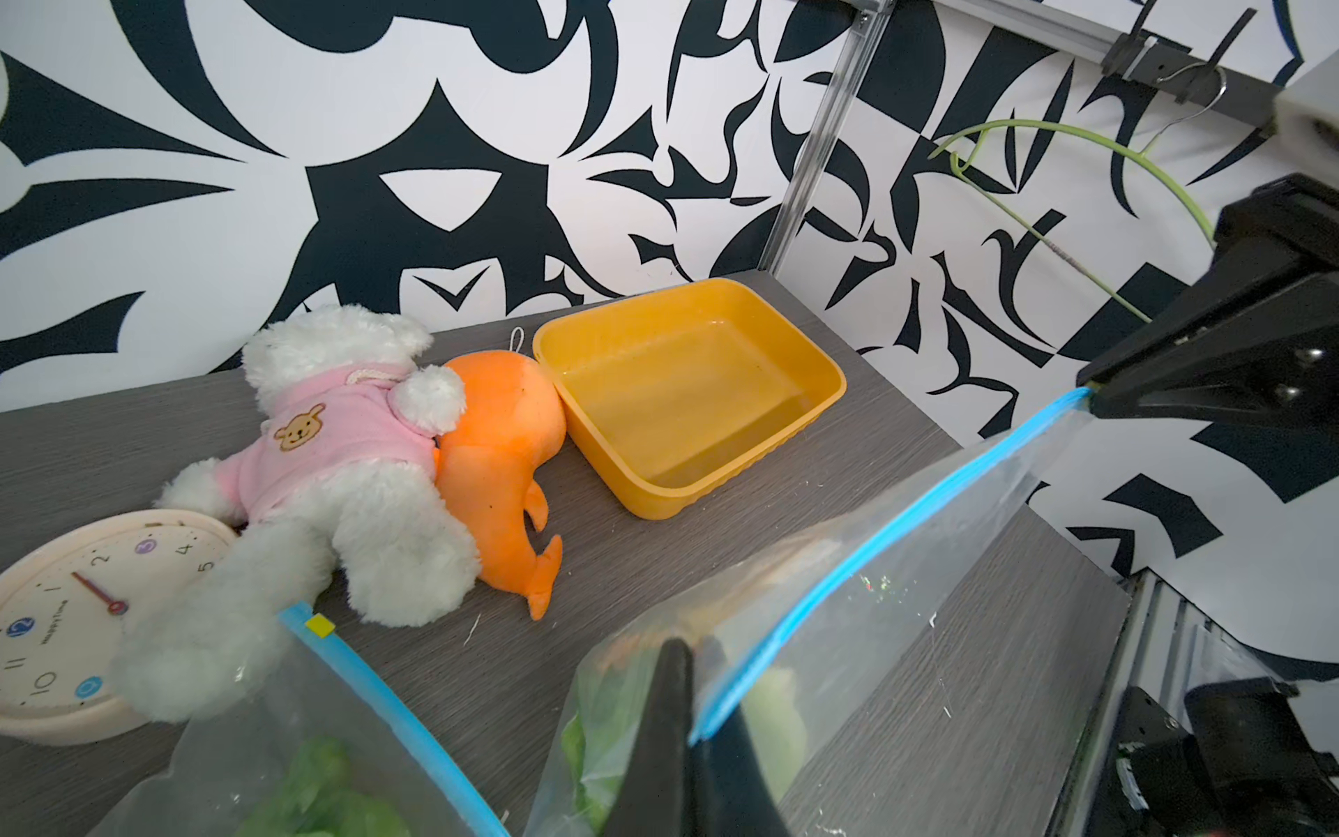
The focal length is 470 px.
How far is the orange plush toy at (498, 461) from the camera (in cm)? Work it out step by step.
Real size ≈ 18.8 cm
Opposite edges: (495, 588), (502, 350)
Size in pixels = √((502 - 495)² + (588 - 350)²) = 238 px
Distance = focal length × real size / size in pixels = 470 × 18.8 / 238 = 37.1 cm
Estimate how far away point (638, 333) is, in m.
0.618
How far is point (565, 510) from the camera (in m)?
0.446
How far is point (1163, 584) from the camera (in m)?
0.614
